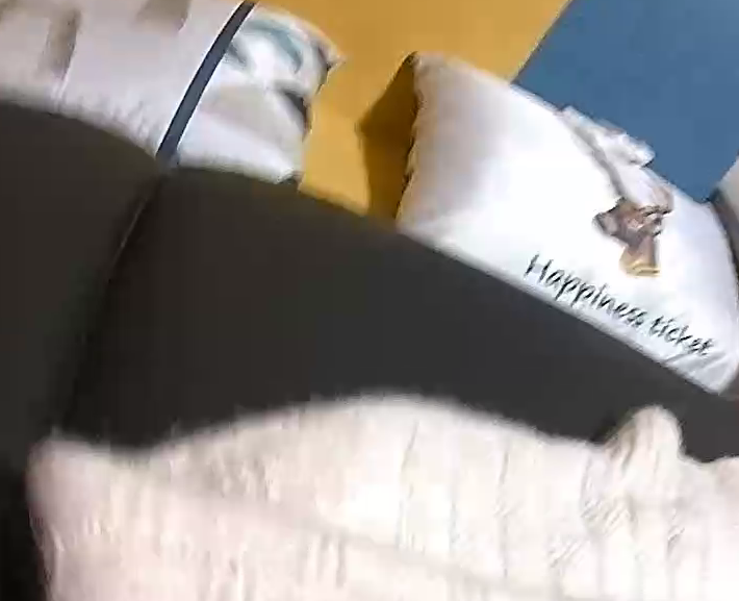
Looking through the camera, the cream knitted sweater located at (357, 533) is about 6 in away.
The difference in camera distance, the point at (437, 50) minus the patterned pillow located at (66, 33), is 11 in.
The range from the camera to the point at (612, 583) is 7 in.
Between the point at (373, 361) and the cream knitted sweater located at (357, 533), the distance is 4 in.
